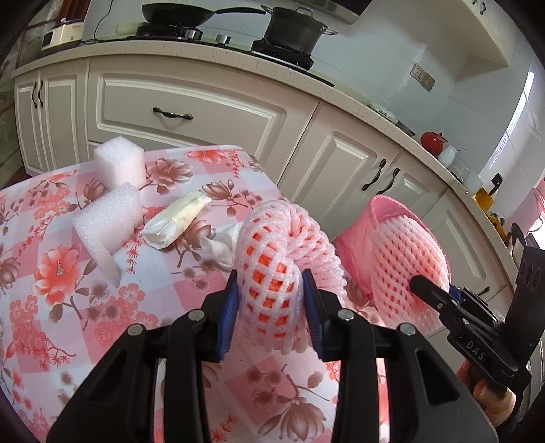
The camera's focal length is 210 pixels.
[request] Relative to the camera, is the wrapped paper roll at pixel x=177, y=218 farther off than the bin at pixel x=354, y=252?
[reply] no
[request] Relative to the camera, is pixel x=375, y=149 farther off than the red jar at pixel x=432, y=141?
[reply] no
[request] Relative to the camera, is pixel x=114, y=191 farther off than pixel x=103, y=248?
[reply] yes
